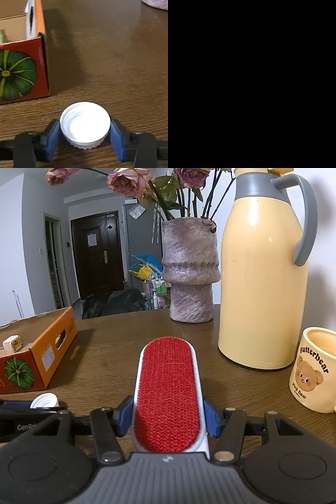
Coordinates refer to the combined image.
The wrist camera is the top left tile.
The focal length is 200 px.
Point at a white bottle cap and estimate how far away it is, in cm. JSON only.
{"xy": [85, 127], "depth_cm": 15.2}
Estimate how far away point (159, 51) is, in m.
0.27
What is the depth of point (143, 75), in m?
0.23
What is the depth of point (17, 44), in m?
0.15
